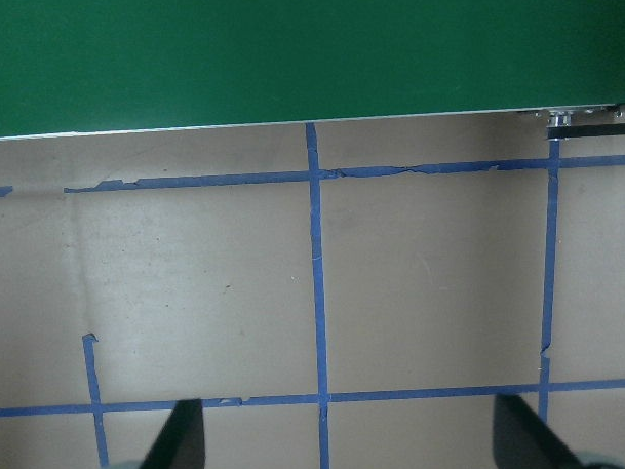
Depth to point [51, 434], please. Report lengths in metres. -> ~0.523 m.
Estimate the distance between the camera and point [43, 182]. Report lengths in metres. -> ~0.476 m.
From where the camera stands, is point [613, 62] or point [107, 366] closer? -> Point [613, 62].
I'd like to know the distance between point [306, 59] and point [613, 62]. Report lengths in metres. -> ~0.252 m.
What distance separates point [88, 295] from the camera? Report lengths in metres. -> ~0.496 m.
Which is the far one, point [306, 59] or point [519, 264]? -> Point [519, 264].
Distance of point [43, 182] relative to point [519, 264]? Report lengths in metres. -> ~0.493 m.
